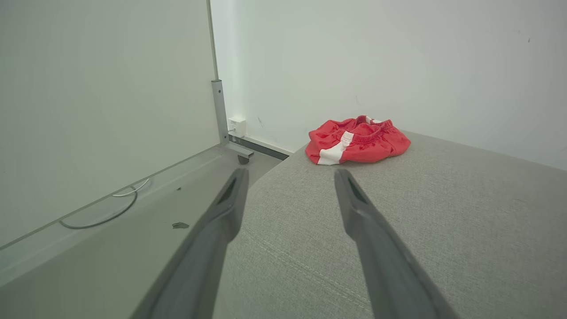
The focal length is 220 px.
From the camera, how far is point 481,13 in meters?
0.503

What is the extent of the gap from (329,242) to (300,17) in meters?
0.768

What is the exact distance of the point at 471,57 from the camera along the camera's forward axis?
54.7 centimetres

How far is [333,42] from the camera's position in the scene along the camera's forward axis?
727mm

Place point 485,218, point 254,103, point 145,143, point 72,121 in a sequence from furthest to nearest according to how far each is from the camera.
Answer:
point 254,103 > point 145,143 > point 72,121 > point 485,218

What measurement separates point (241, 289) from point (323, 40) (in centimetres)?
76.5

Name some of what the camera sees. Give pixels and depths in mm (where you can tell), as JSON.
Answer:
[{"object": "cable", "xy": [107, 220]}, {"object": "garment", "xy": [357, 140], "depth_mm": 380}]

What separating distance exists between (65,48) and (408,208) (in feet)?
2.702

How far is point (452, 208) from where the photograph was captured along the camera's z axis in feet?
0.894

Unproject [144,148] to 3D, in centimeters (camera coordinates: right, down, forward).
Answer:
(-48.1, -1.4, 75.2)

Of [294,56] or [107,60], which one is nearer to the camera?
[107,60]

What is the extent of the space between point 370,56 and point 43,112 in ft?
3.010

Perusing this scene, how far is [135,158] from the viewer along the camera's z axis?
2.419 ft

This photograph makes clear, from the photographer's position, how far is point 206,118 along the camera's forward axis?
93.2 cm

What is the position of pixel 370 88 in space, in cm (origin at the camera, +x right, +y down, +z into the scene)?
(29.8, -21.3, 71.8)

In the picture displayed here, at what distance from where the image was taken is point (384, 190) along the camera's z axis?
12.29 inches

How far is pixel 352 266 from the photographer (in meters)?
0.231

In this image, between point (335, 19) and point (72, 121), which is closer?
point (72, 121)
